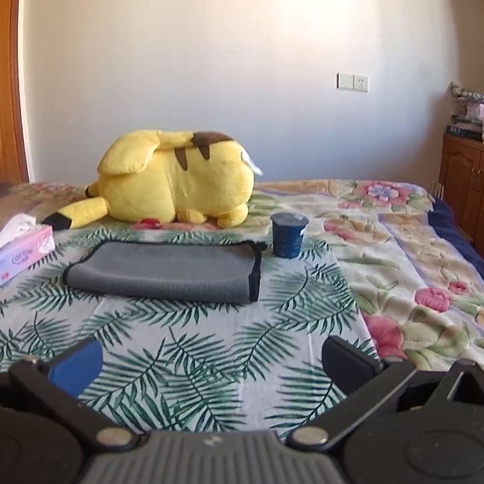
1. Is a rightward sweep from the image centre the one that risks meeting the grey towel at column 131, row 269?
A) yes
B) no
B
2. Counting pixel columns from the left edge, does the grey towel at column 131, row 269 come after the middle column?
A) no
B) yes
A
